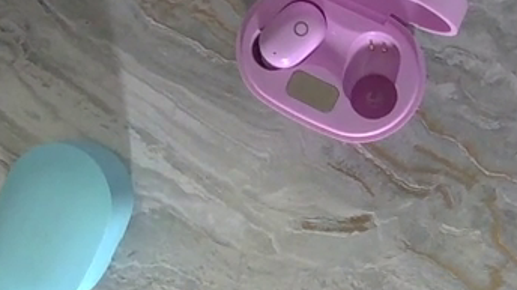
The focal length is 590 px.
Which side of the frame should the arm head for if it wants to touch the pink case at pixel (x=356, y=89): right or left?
Right
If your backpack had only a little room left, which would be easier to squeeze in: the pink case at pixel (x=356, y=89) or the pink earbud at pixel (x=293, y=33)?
The pink earbud
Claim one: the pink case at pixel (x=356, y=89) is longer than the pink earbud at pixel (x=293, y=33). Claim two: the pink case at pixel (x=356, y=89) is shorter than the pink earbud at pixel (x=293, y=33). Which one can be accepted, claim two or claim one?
Claim one
